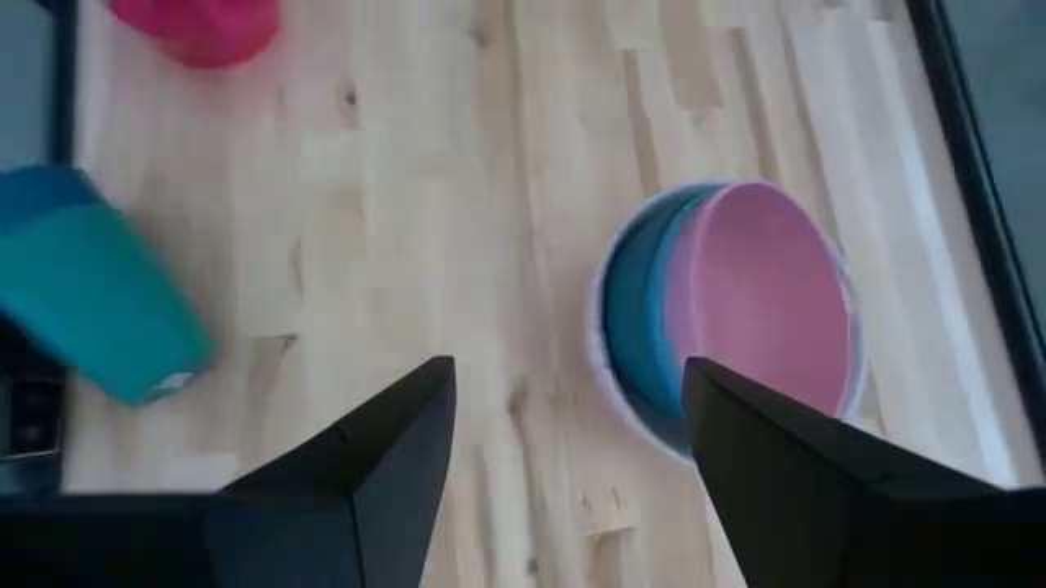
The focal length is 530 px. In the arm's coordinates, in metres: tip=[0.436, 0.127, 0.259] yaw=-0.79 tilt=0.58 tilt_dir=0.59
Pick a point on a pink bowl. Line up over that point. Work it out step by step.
Pink bowl: at (757, 316)
Going straight down, the gripper lands at: (491, 403)
Error right in the picture ≈ 0.169 m
Error up in the picture ≈ 0.057 m
Picture right, in the arm's axes = (cos(yaw), sin(yaw)) = (cos(-0.79), sin(-0.79)) = (0.704, -0.710)
Picture up, in the arm's axes = (-sin(yaw), cos(yaw)) = (0.710, 0.704)
Move = error right × picture right + error up × picture up = 0.169 × (0.704, -0.710) + 0.057 × (0.710, 0.704) = (0.159, -0.080) m
Goal = tip + move = (0.436, 0.127) + (0.159, -0.080) = (0.595, 0.047) m
Length of the move = √(0.159² + (-0.080)²) = 0.178 m
Already lined up (within 0.02 m)? 0.178 ≥ 0.02, so no
